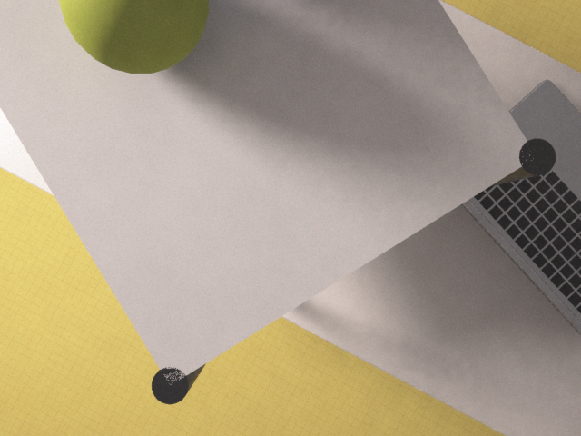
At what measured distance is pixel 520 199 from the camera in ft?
2.76

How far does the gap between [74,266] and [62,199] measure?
146.2cm

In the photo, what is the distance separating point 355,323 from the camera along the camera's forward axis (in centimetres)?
84.8

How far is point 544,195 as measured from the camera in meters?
0.84

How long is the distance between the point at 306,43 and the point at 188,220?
0.320 feet

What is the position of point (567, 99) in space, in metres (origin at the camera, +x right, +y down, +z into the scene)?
(0.408, -0.174, 0.846)

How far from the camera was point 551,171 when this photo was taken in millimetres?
842

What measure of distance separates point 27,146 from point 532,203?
0.75 meters

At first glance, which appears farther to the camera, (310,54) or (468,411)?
(468,411)

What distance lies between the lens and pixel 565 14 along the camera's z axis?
1644 millimetres

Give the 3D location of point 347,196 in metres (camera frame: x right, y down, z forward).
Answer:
(0.026, -0.010, 0.262)

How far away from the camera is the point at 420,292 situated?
33.44 inches

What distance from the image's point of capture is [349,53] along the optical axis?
0.26 m

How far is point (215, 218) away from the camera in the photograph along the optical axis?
26.2 centimetres

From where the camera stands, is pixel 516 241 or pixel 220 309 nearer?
pixel 220 309

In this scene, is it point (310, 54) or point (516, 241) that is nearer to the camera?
point (310, 54)

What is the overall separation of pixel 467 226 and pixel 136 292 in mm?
678

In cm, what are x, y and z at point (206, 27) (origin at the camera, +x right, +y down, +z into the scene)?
(-3.9, -8.7, 26.4)

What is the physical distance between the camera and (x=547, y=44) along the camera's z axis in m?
1.64

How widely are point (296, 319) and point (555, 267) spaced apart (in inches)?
15.18

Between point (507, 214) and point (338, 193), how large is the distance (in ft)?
2.13
